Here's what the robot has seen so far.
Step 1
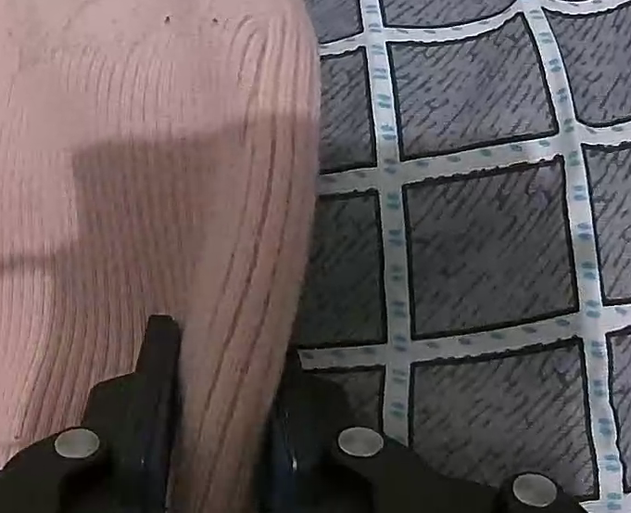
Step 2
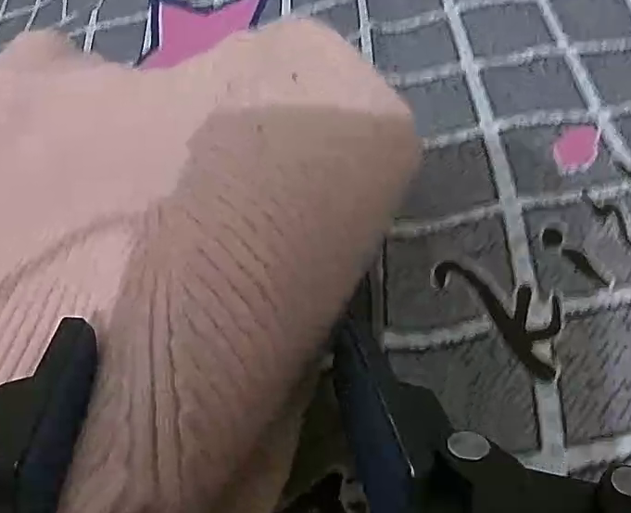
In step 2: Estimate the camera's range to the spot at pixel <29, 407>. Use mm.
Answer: About 83 mm.
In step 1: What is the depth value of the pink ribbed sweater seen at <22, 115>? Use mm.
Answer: Roughly 131 mm.
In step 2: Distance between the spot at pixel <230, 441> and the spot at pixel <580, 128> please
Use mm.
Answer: About 150 mm, straight-line.
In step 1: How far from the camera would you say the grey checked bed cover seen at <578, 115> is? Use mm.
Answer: I'd estimate 116 mm.
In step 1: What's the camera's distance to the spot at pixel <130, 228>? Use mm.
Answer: About 114 mm from the camera.
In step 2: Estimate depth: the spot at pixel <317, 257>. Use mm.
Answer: Depth: 122 mm.
